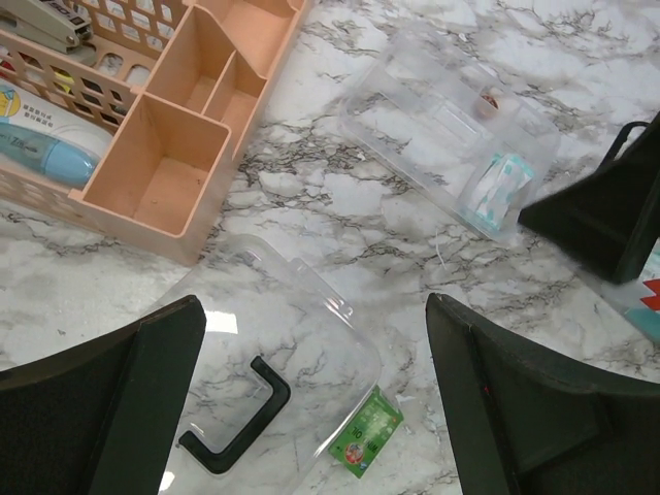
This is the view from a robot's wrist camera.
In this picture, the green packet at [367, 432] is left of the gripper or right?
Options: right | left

right

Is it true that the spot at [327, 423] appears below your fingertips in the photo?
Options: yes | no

yes

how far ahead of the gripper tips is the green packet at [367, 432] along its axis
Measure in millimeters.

11 mm

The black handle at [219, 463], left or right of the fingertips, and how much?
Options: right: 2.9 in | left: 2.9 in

left: 2.9 in

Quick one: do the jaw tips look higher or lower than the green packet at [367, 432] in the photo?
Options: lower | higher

higher

